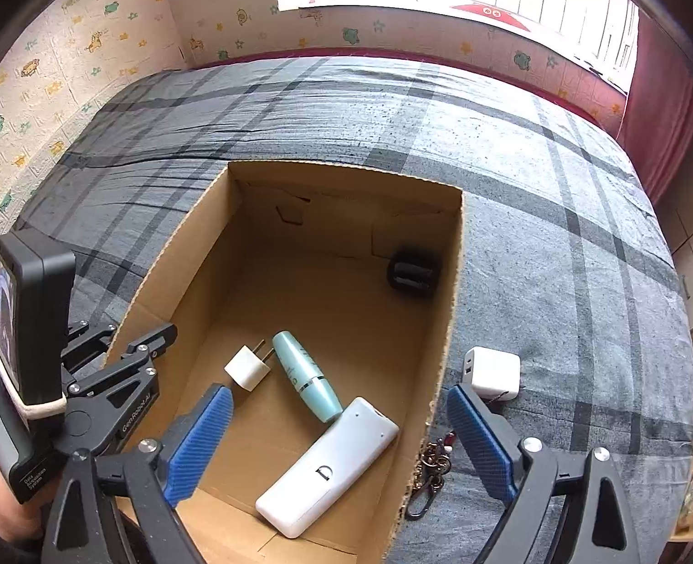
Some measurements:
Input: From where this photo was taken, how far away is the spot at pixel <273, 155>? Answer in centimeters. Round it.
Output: 42
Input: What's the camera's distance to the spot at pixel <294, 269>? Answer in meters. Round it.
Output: 0.29
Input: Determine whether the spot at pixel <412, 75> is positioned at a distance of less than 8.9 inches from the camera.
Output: No.
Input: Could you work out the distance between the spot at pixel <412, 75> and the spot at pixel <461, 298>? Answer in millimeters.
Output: 617
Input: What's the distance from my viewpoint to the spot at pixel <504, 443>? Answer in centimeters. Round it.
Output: 7
